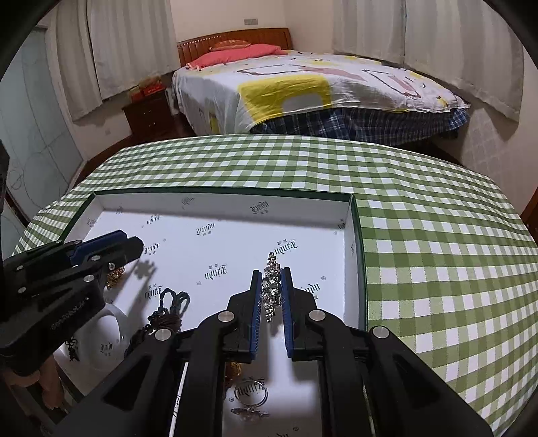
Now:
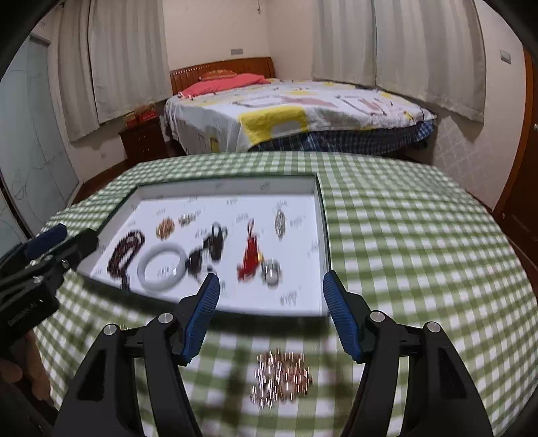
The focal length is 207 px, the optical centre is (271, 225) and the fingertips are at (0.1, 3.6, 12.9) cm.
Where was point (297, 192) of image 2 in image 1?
[315, 221]
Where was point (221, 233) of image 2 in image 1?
[175, 305]
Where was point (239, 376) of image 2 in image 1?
out of view
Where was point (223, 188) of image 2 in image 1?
[195, 206]
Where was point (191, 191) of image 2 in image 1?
[153, 206]
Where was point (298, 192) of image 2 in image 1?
[317, 222]
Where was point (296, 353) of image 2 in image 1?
out of view
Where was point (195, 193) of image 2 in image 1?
[158, 210]
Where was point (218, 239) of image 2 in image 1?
[170, 316]
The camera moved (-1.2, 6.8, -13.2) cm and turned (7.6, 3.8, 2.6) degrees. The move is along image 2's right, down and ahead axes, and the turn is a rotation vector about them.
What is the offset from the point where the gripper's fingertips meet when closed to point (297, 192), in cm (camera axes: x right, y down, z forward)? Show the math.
Match in image 1: (315, 221)
Lens distortion: small
Without the rotation = (315, 221) rotated by (-7.6, -3.8, -2.6) degrees = (301, 247)
Parallax in y = 247 - 192 = 55 px
Pixels from centre = 247 - 225 = 22 px
Depth = (focal length * move down - pixels from centre * move ahead) / parallax = (207 * 6.8 - 22 * (-13.2)) / 55 = (1407.6 - (-290.4)) / 55 = 1698 / 55 = 30.9 cm
Right of the camera = (x - centre x) * depth / focal length = (297 - 271) * 30.9 / 207 = 3.9 cm
Down from the camera = (y - centre y) * depth / focal length = (192 - 225) * 30.9 / 207 = -4.9 cm
Offset = (right, down, depth) - fingertips = (3.9, -4.9, 30.9) - (0.1, 3.6, 12.9) = (3.8, -8.5, 18.0) cm
Is that point where the fingertips would close? no
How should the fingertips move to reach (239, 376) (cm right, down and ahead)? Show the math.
Match in image 1: out of view, so can't triangulate
Estimated depth: about 13.5 cm
Right of the camera: about -2.6 cm
Down from the camera: about 12.5 cm
Offset = (right, down, depth) - fingertips = (-2.6, 12.5, 13.5) - (0.1, 3.6, 12.9) = (-2.7, 8.9, 0.6) cm
Is that point where the fingertips would close? no
